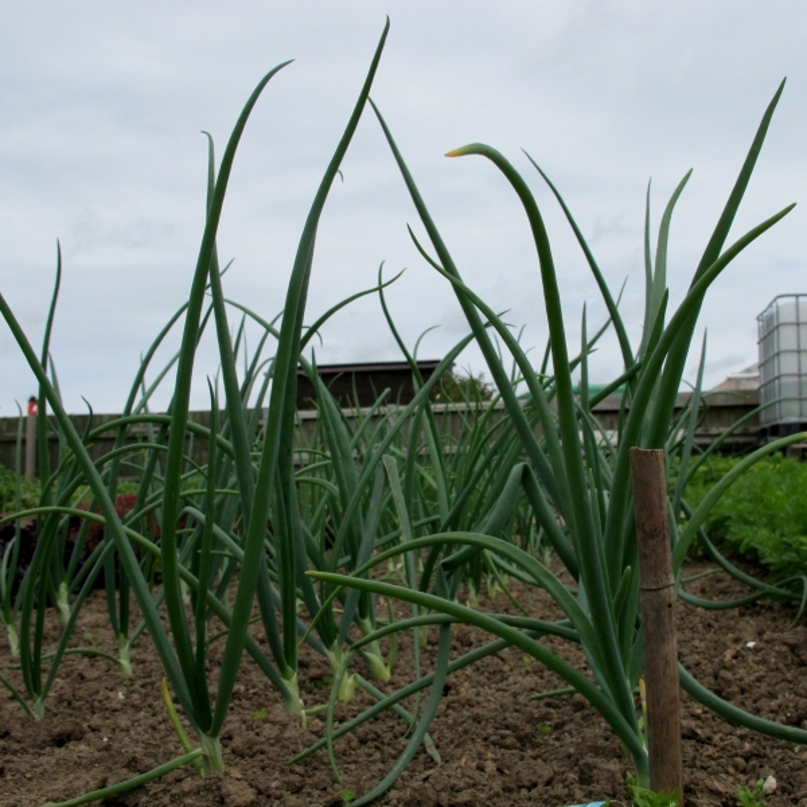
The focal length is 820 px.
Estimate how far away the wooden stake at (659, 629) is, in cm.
89.4
